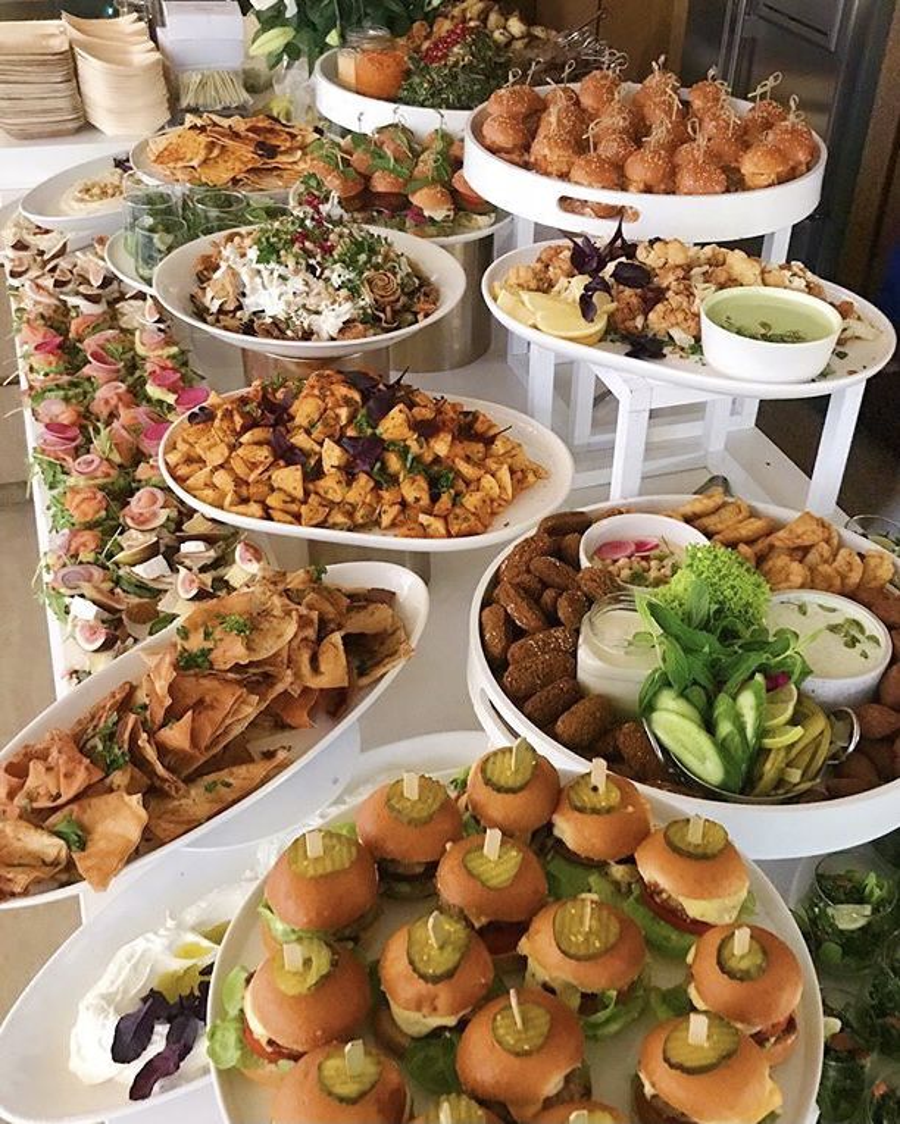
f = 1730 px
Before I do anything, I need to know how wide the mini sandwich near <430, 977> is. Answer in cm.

About 6.0 centimeters.

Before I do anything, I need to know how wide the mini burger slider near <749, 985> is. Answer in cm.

About 6.0 centimeters.

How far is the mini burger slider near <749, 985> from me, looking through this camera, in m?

0.950 meters.

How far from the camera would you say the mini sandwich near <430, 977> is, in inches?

Roughly 37.5 inches from the viewpoint.

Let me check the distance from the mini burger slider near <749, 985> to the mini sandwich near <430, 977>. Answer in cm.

Looks like 17.5 centimeters.

